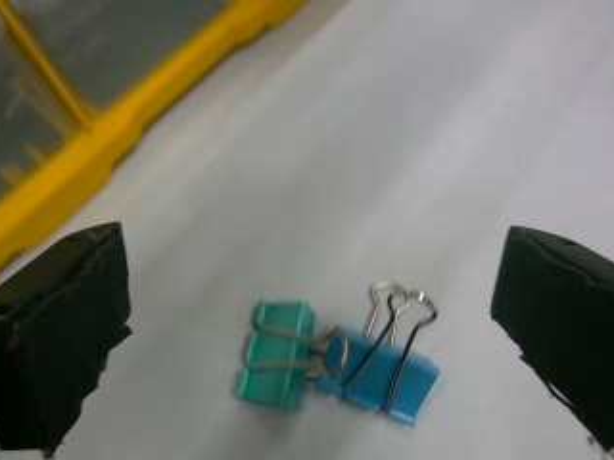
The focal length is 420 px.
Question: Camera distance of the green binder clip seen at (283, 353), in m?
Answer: ~0.167 meters

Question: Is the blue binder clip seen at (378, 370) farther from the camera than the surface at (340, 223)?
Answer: Nope

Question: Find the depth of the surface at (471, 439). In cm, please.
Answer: ~17.1 centimeters

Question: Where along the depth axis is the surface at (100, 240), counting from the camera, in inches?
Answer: ~3.2 inches

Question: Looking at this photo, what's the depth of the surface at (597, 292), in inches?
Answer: ~2.8 inches

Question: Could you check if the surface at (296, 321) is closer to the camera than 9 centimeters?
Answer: Nope

